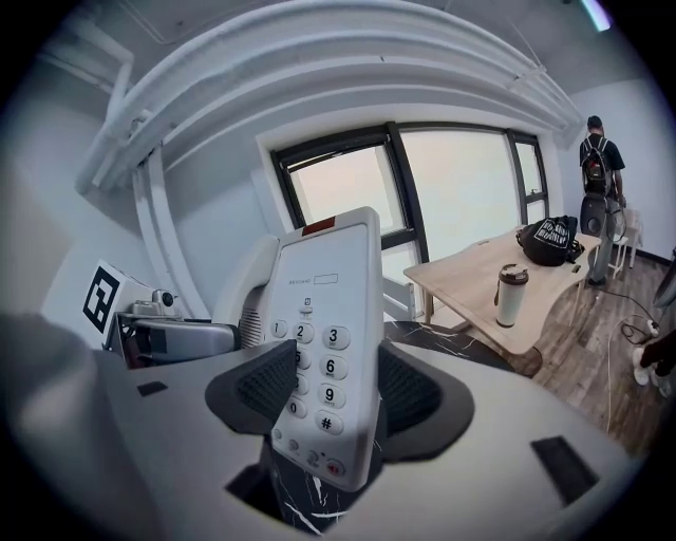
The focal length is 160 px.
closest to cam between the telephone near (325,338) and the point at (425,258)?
the telephone near (325,338)
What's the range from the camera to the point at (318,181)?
112.8 centimeters
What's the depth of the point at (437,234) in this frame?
124.4 centimeters
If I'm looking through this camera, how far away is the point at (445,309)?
138.8 centimeters
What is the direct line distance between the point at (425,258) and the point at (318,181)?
105.3 centimeters
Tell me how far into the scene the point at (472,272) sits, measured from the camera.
68.9 centimeters
